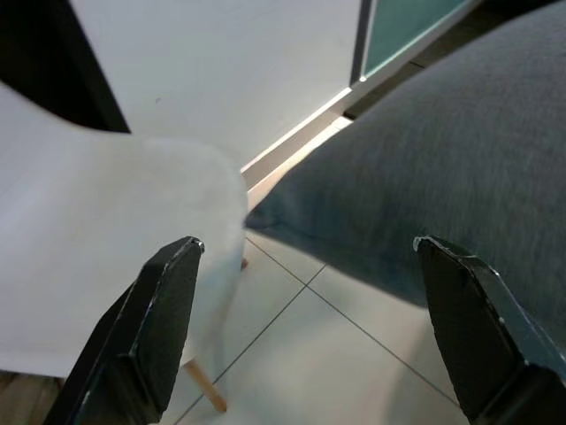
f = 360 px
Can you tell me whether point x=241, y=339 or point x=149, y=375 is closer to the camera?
point x=149, y=375
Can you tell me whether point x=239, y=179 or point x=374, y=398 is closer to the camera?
point x=239, y=179
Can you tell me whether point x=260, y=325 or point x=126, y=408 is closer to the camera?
point x=126, y=408
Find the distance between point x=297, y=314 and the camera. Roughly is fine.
roughly 87 cm
